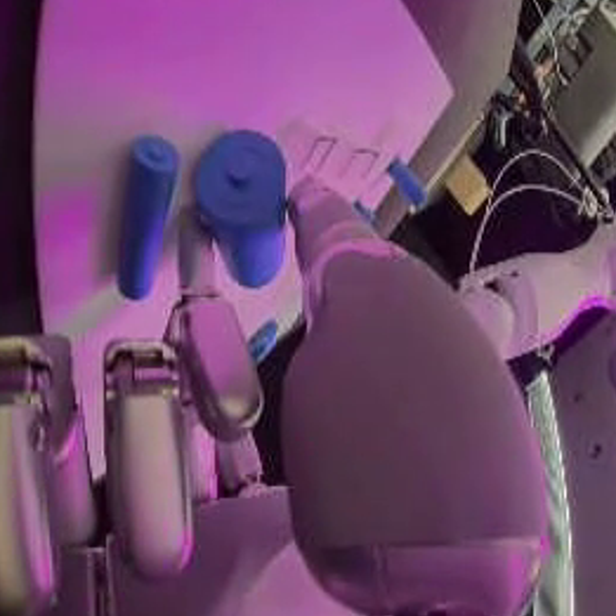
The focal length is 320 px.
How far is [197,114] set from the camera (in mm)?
93

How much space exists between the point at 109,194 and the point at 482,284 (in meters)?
0.460

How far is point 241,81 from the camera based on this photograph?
98mm

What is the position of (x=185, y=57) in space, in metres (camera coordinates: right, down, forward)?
(-0.033, -0.057, 0.075)

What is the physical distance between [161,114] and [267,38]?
42 millimetres

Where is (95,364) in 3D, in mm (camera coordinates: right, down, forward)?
(-107, 24, 138)

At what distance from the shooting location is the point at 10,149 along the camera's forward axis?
0.052m

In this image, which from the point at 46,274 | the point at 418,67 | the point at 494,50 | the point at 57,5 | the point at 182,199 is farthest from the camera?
the point at 494,50

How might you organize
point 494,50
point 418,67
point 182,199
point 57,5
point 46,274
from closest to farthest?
point 57,5 → point 46,274 → point 182,199 → point 418,67 → point 494,50

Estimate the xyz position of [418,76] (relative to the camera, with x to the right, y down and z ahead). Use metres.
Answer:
(0.088, -0.140, 0.214)

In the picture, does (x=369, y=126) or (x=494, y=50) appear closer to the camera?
(x=369, y=126)

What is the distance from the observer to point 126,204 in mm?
84

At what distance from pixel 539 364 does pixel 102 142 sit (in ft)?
10.824

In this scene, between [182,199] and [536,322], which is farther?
[536,322]

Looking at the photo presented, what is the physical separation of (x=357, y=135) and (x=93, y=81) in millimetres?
172

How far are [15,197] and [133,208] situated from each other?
3.5cm

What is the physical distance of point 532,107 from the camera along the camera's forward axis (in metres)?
0.610

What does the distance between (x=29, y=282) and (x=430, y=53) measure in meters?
0.266

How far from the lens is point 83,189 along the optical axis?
0.075 meters

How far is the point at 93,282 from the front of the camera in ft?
0.336

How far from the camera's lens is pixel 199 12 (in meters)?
0.068

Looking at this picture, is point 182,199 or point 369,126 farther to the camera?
point 369,126

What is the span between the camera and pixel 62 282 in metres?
0.089
